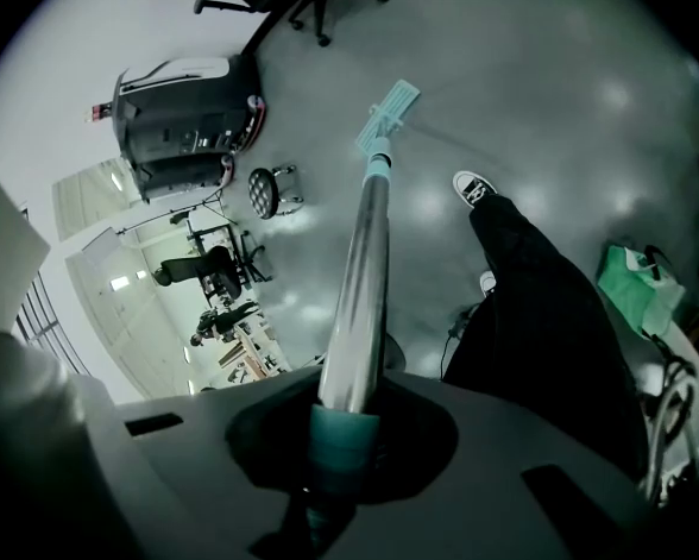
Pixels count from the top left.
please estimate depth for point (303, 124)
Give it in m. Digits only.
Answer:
0.833
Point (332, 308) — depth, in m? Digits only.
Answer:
1.424
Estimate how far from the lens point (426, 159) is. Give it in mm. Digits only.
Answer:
586
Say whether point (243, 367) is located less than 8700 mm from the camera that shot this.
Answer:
Yep
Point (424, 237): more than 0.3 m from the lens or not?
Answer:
Yep
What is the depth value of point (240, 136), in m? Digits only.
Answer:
1.045
